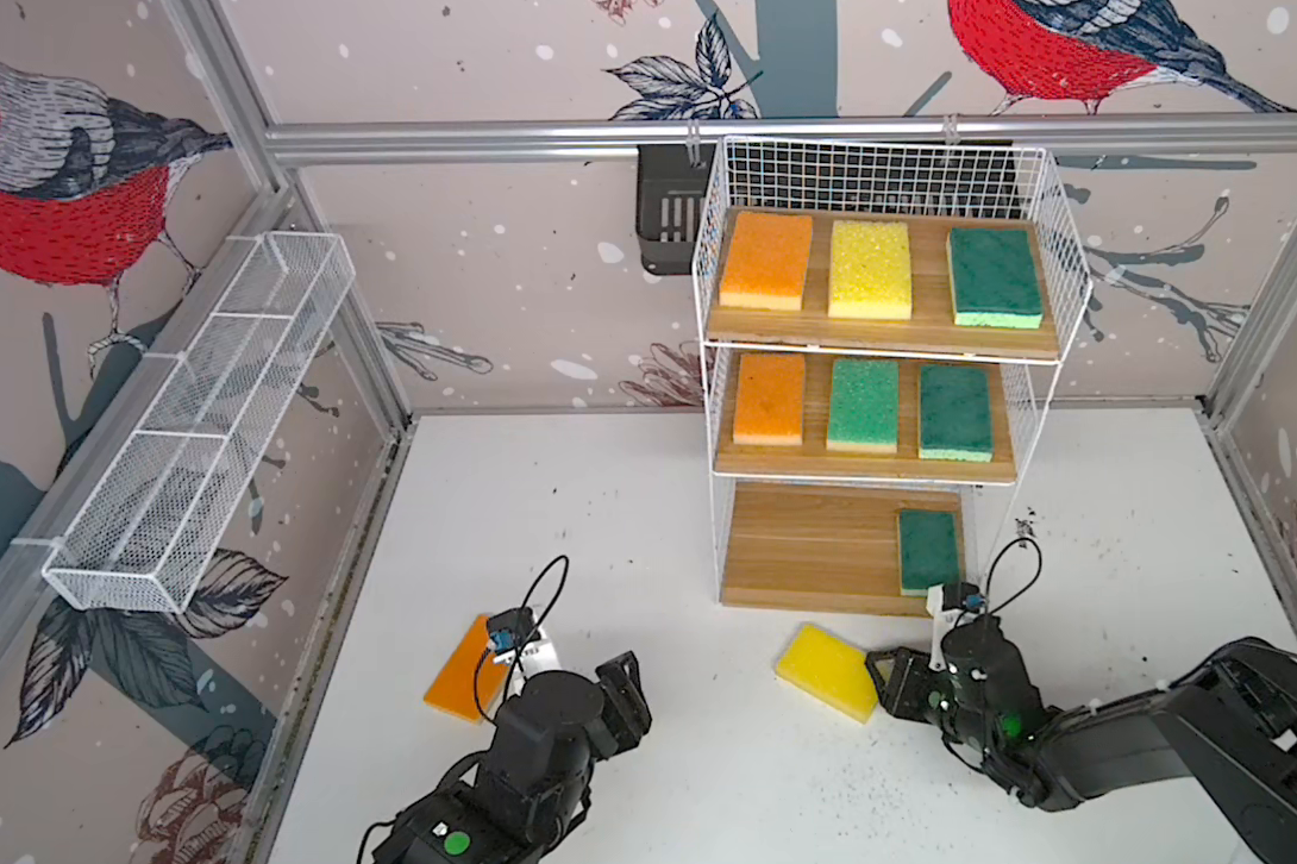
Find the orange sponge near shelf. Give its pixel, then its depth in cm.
(768, 405), 87.3 cm
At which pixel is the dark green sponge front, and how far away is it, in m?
(954, 401), 0.861 m
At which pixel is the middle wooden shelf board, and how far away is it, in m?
(813, 457), 0.858 m
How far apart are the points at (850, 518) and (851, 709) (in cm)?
26.3
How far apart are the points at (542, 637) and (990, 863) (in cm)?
49.1
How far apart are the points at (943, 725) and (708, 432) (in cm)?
35.7
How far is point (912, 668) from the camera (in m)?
0.850
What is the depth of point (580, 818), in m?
0.656
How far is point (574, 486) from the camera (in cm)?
114.8
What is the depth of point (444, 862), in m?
0.543
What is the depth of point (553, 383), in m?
1.242
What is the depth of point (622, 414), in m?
1.269
